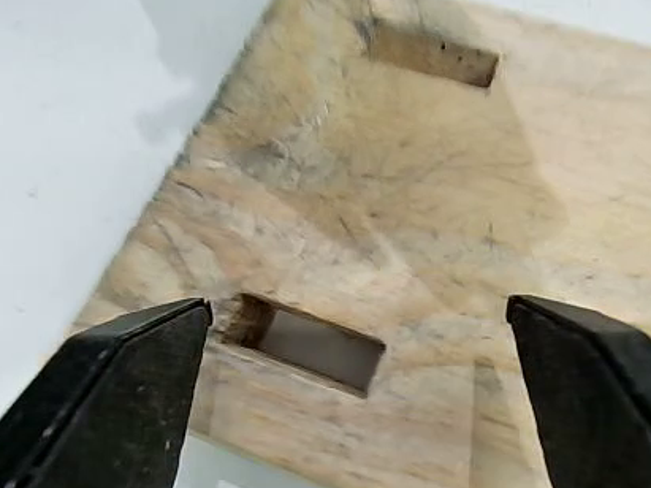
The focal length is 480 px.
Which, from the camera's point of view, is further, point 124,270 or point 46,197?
point 46,197

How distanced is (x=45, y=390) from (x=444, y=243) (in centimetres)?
8.3

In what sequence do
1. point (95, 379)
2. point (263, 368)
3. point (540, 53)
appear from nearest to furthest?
point (95, 379), point (263, 368), point (540, 53)

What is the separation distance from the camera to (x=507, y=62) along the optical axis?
132 millimetres

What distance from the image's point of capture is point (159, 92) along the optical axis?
17.3cm

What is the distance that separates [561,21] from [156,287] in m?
0.158

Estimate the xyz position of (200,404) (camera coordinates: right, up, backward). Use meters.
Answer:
(-0.027, -0.035, -0.104)

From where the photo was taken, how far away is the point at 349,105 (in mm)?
134

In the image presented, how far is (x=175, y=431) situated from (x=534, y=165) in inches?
3.96

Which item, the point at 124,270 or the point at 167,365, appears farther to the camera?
the point at 124,270

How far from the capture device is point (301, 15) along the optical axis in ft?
0.488

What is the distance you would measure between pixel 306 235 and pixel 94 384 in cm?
6.3

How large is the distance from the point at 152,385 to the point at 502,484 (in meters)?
0.068

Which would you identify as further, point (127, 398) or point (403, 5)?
point (403, 5)

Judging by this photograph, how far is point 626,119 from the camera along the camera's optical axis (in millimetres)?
122

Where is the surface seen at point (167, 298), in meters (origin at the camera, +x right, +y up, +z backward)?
(-0.037, -0.013, -0.116)

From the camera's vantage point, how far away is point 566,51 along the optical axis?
13.2 centimetres

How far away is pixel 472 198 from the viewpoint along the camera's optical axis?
116 mm

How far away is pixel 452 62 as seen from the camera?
13.5 centimetres

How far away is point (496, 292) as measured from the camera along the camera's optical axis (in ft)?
0.347

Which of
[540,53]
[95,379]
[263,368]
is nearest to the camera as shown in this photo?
[95,379]

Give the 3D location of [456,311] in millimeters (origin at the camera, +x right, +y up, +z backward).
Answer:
(30, -15, -105)
